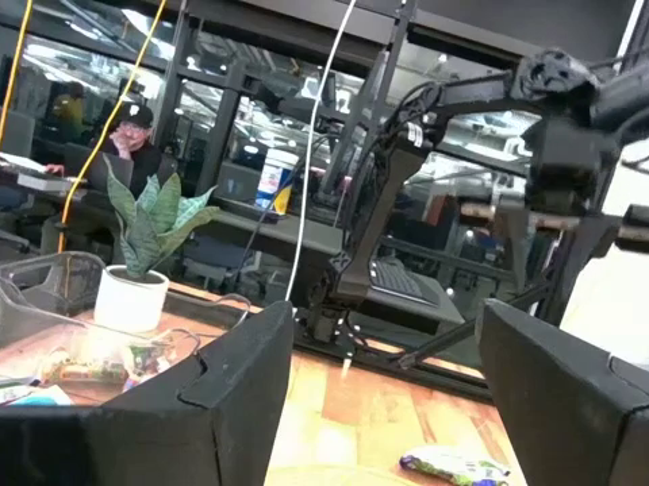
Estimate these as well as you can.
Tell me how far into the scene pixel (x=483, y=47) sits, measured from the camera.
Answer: 3169 mm
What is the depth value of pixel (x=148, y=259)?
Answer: 666 mm
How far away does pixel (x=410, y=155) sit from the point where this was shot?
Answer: 665 mm
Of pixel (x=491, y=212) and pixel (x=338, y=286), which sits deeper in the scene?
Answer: pixel (x=338, y=286)
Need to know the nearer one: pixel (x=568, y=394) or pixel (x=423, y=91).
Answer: pixel (x=568, y=394)
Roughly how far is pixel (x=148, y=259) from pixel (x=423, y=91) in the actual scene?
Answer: 481 mm
